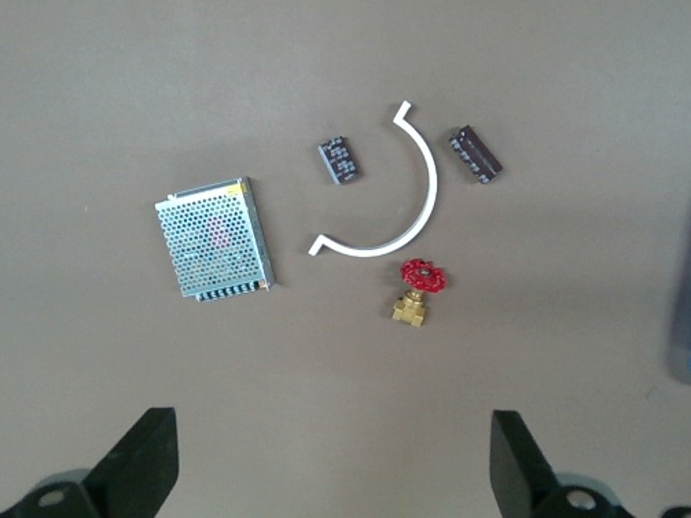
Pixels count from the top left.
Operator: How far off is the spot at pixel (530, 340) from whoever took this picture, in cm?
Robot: That's 62.6 centimetres.
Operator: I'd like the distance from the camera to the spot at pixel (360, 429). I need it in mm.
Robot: About 670 millimetres.
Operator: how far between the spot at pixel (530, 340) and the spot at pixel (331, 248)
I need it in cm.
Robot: Somewhere around 26.0 centimetres.
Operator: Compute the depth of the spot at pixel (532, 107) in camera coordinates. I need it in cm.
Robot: About 56.9 centimetres from the camera.
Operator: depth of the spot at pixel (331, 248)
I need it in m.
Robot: About 0.623 metres.
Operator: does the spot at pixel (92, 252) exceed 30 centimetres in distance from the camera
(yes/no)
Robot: yes
